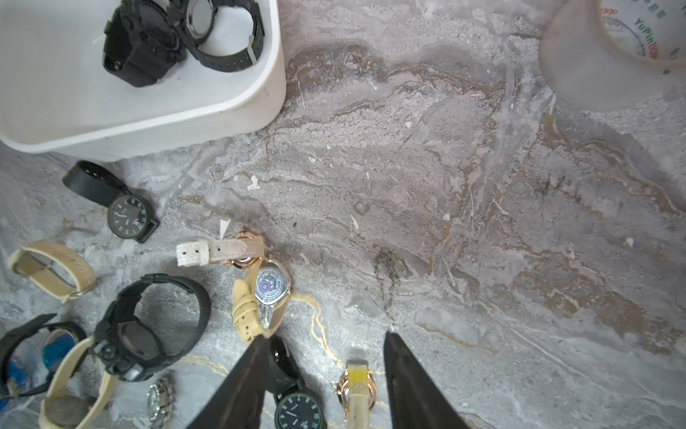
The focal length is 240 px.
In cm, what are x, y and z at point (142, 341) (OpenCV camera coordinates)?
(-16.1, 10.5, 20.8)

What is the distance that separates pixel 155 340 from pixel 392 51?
1.118 ft

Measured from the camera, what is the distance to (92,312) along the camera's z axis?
24.0cm

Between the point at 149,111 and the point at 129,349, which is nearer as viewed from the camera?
the point at 129,349

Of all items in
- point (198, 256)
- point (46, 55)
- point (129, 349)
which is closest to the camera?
point (198, 256)

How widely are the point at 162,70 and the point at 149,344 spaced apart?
0.797 feet

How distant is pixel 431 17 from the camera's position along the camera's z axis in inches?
9.30

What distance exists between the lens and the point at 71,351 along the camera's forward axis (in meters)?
0.22

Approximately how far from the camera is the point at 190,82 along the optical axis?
0.25 metres

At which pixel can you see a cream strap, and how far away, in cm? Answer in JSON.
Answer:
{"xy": [356, 390], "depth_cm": 19.8}

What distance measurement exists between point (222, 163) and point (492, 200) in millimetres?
257

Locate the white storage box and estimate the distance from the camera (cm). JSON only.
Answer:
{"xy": [149, 126], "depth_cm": 18.1}

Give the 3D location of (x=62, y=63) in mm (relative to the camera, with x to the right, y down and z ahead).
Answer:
(-312, -162, 280)

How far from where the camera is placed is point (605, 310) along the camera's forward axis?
0.632 feet

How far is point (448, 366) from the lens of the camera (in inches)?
7.86

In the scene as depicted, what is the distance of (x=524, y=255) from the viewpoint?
0.667 feet

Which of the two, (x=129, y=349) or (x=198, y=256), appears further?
(x=129, y=349)

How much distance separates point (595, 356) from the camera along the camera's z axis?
0.19 metres
